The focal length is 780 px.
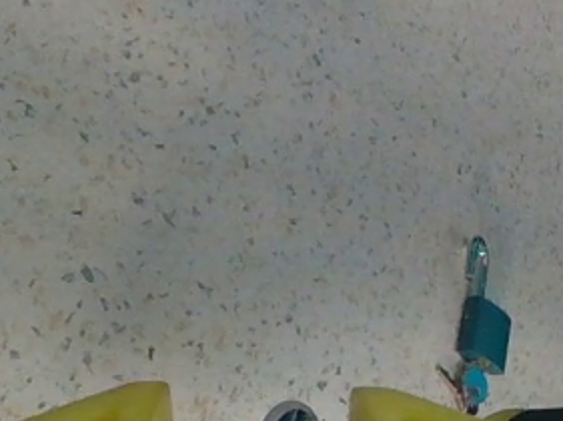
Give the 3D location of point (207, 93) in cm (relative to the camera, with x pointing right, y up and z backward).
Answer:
(-2.3, 3.7, -24.2)

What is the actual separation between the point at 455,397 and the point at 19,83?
0.215 meters

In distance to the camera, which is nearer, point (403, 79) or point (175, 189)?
point (175, 189)

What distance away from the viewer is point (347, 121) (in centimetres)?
29.2

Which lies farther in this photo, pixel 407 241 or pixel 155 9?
pixel 407 241

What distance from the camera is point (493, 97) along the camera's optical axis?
38.0 cm

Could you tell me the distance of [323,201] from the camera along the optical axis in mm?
277

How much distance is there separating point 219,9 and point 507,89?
0.194 metres

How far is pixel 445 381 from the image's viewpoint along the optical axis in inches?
12.55

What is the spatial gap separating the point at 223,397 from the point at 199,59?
10.3 centimetres

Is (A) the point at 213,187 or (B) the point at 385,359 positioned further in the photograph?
(B) the point at 385,359

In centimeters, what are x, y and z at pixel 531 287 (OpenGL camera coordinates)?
(11.9, -3.6, -38.1)

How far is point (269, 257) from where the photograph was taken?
10.01 inches

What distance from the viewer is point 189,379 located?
0.225 m

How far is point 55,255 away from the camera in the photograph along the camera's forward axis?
19.8 centimetres

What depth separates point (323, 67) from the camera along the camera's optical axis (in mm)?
286

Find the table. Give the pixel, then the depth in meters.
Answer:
[109, 23], 0.217 meters

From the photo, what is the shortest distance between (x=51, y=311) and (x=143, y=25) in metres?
0.087
